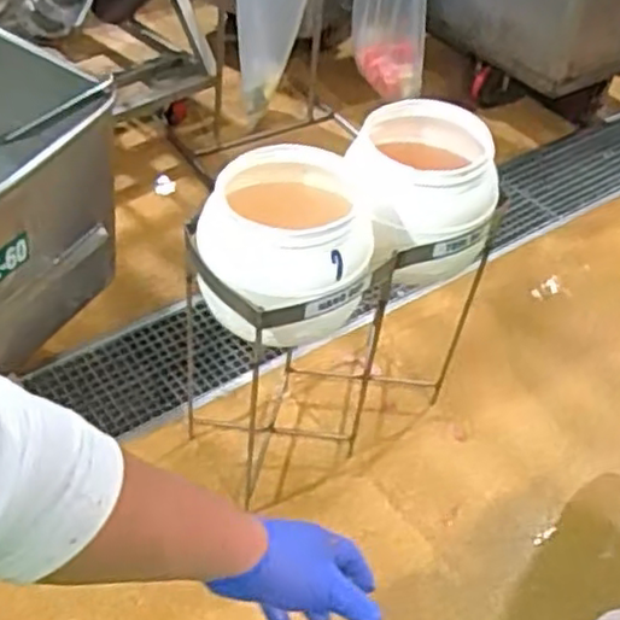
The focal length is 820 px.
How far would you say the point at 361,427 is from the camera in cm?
177.9

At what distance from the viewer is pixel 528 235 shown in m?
2.350

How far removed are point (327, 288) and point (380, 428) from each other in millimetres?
670

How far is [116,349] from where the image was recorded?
1.899 m

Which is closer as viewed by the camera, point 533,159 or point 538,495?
point 538,495

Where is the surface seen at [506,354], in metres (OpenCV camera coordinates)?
(0.485, 0.106, 2.061)

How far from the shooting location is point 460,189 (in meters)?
1.296

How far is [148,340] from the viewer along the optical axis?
192.1 cm

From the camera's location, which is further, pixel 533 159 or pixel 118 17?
pixel 533 159

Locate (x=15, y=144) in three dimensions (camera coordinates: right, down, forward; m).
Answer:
(-0.534, -0.301, 1.451)

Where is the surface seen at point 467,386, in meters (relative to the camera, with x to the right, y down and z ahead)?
(0.356, 0.171, 1.887)

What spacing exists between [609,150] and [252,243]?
73.80 inches

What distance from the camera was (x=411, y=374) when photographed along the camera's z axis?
1.891 metres

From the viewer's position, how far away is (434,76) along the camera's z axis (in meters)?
2.766

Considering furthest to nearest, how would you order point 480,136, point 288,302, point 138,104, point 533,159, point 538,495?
point 533,159 → point 138,104 → point 538,495 → point 480,136 → point 288,302

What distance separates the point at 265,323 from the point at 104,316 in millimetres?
908

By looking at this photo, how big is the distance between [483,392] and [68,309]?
93.3 cm

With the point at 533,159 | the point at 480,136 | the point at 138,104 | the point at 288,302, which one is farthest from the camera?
the point at 533,159

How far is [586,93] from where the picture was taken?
2.618 meters

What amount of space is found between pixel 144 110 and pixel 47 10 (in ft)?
1.245

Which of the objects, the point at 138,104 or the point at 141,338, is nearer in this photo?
the point at 141,338

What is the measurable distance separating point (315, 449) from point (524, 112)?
61.12 inches

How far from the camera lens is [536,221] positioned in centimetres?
242.1
